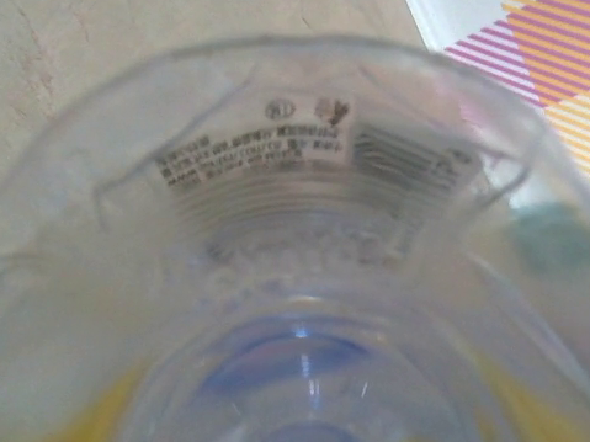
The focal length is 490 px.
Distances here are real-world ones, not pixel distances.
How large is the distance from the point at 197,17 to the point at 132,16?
0.043 metres

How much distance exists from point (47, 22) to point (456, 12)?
0.351 meters

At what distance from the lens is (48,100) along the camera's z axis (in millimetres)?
228

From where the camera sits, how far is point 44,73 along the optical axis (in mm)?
230

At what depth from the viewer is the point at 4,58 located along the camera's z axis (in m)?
0.219

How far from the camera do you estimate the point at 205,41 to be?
0.971ft

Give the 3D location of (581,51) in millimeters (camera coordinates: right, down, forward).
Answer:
(238, -141, 397)

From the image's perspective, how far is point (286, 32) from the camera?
1.128ft

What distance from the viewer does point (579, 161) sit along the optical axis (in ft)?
1.433

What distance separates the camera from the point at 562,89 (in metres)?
0.419

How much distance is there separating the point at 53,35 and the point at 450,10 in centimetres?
34.8

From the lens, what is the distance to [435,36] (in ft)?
1.520

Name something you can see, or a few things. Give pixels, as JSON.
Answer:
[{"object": "clear bottle", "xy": [313, 188]}]

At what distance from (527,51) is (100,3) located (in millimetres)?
349

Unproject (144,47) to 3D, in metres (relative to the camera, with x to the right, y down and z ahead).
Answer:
(-0.082, -0.095, 0.268)
